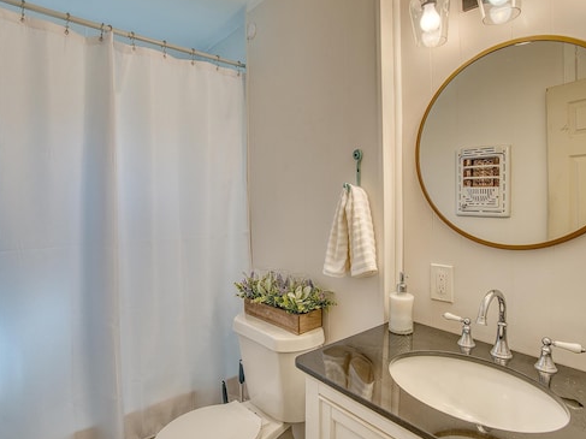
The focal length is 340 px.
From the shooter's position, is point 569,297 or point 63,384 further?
point 63,384

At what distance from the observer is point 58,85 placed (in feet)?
4.60

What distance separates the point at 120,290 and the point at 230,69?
4.32 ft

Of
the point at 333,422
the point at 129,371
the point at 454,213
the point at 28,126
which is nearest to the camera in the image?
the point at 333,422

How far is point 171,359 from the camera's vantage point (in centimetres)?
173

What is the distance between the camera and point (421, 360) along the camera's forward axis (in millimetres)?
1025

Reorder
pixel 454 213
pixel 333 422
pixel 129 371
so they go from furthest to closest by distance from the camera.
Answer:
pixel 129 371, pixel 454 213, pixel 333 422

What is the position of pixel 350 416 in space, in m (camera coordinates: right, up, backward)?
(0.14, -0.49, -0.86)

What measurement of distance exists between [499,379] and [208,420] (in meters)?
1.07

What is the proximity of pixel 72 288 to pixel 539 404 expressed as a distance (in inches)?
66.3

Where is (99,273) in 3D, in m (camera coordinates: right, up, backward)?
(-0.87, -0.24, -1.51)

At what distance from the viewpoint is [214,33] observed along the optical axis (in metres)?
2.16

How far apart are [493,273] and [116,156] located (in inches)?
60.5

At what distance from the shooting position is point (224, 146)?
6.21ft

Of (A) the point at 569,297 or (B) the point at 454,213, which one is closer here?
(A) the point at 569,297

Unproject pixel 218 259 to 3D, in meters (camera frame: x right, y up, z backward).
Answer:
(-0.42, -0.22, -1.88)

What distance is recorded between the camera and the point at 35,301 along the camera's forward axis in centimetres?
139

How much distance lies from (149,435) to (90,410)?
323mm

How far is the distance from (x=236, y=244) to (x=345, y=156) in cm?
88

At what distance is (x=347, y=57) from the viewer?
4.43 feet

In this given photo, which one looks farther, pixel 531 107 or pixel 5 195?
pixel 5 195

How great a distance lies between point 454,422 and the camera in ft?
2.34

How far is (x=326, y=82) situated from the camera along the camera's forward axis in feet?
4.72
